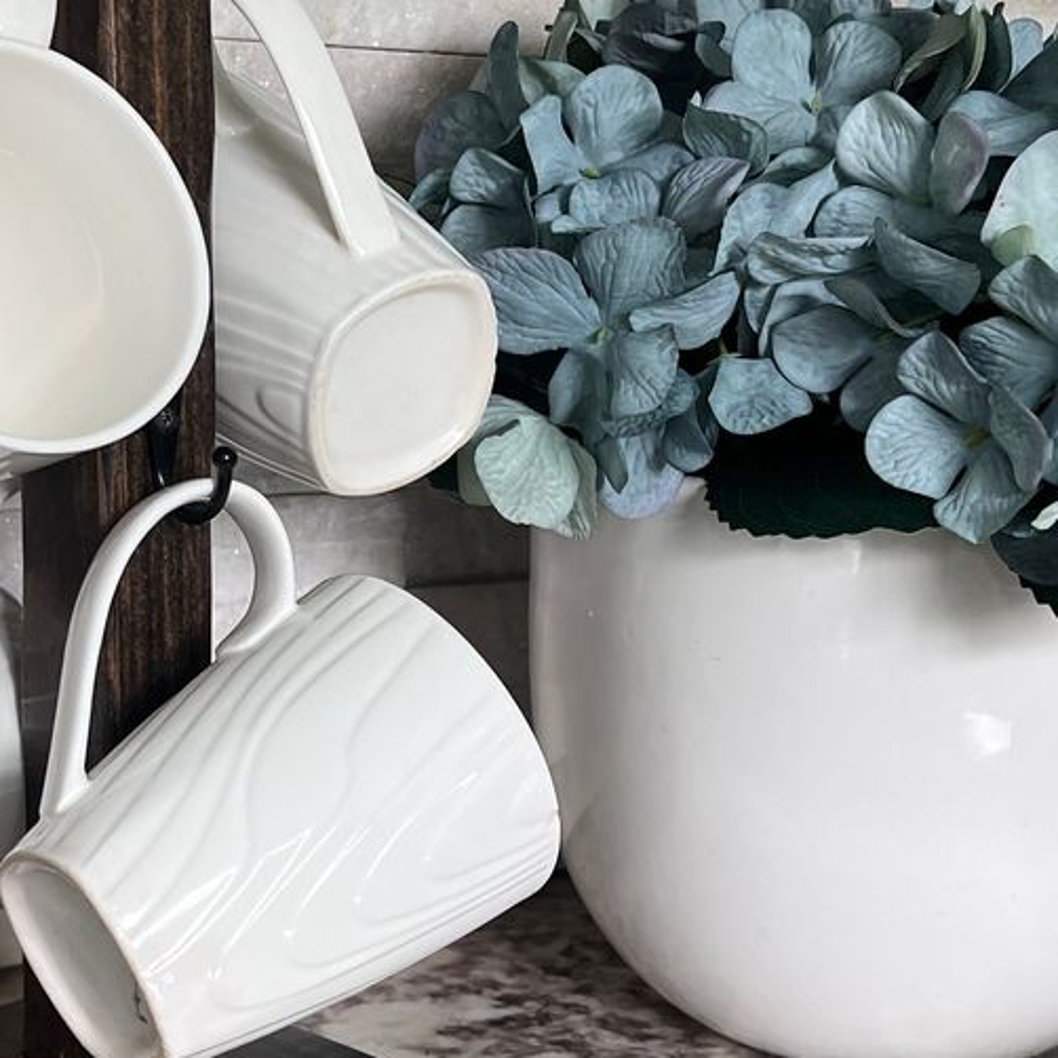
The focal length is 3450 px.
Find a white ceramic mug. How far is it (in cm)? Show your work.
Position in the image: (270, 814)
Opposite edges: (43, 983), (477, 658)
Size in the image = √((477 - 43)² + (983 - 658)²) = 542 px
True size ≈ 12.2 cm
Distance from the camera = focal length × true size / size in the image = 3450 × 12.2 / 542 = 77.7 cm
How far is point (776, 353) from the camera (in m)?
0.874
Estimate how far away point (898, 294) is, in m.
0.875
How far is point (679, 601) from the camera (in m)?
0.905
